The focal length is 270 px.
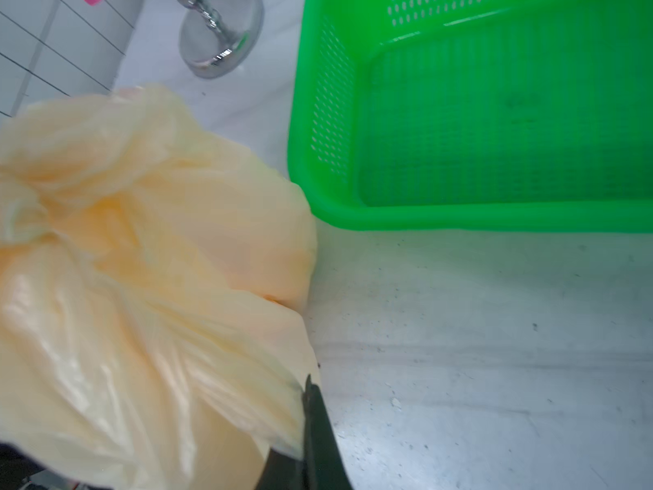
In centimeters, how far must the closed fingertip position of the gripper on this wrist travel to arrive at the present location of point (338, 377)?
19.2

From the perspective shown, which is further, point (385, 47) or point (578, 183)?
point (385, 47)

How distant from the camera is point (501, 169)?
263 millimetres

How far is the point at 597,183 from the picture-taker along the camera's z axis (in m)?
0.240

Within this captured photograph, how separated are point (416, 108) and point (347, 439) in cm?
31.8

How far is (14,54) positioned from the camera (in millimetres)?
414

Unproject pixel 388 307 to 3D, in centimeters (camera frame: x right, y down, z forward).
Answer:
(5.9, 5.6, 27.1)

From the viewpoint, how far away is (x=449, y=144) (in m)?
0.282

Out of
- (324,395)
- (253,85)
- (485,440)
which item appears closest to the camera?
(485,440)

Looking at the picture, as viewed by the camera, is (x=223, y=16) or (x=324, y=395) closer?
(x=324, y=395)

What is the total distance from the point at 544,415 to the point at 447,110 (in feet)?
0.857

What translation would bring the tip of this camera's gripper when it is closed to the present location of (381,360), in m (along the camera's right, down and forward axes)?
(0.058, 0.051, 0.169)

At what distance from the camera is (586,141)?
0.809 feet

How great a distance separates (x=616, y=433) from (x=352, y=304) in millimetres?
203

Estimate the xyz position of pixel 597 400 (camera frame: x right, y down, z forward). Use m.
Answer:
(0.196, 0.106, 0.216)

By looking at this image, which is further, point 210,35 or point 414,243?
point 210,35

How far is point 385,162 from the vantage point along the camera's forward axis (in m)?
0.300

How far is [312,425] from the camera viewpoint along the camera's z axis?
0.072 metres

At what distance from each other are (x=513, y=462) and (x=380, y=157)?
27.0 centimetres

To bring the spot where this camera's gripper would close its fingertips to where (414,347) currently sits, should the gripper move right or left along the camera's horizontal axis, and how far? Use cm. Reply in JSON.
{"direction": "right", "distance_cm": 8.7}

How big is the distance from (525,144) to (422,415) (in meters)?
0.242

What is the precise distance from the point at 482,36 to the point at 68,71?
0.685 meters

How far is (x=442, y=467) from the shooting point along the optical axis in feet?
0.769

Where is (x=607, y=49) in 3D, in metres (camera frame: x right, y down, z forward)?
(0.239, -0.156, 0.255)

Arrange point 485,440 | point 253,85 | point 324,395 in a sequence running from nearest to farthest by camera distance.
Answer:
1. point 485,440
2. point 324,395
3. point 253,85

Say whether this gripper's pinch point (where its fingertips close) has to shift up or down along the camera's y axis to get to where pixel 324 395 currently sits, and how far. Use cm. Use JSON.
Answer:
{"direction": "down", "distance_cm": 8.9}

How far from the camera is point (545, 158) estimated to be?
254 millimetres
